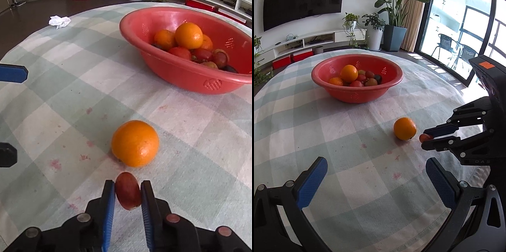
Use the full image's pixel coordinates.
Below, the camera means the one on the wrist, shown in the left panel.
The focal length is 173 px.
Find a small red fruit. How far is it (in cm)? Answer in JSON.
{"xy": [128, 194], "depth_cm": 11.4}
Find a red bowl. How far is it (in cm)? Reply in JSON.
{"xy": [197, 79], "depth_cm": 14.6}
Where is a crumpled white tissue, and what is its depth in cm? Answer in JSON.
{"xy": [59, 21], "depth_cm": 28.7}
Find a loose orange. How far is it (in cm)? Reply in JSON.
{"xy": [135, 143], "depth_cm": 12.4}
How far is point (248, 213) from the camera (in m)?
0.116
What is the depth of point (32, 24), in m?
1.658
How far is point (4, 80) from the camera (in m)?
0.140
